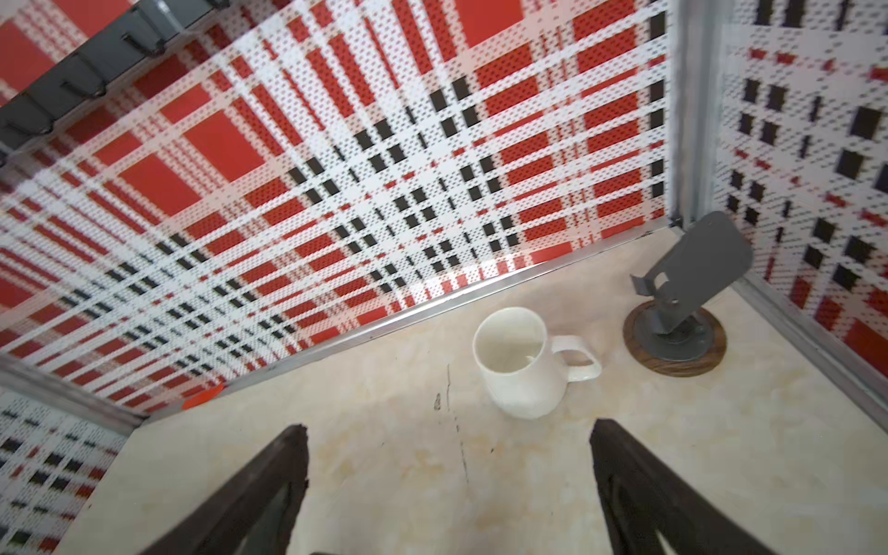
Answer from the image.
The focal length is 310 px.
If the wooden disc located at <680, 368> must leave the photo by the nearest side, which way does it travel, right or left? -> Right
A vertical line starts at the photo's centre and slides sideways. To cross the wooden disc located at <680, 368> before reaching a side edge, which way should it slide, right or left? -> Right
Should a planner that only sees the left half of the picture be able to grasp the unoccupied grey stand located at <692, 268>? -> No
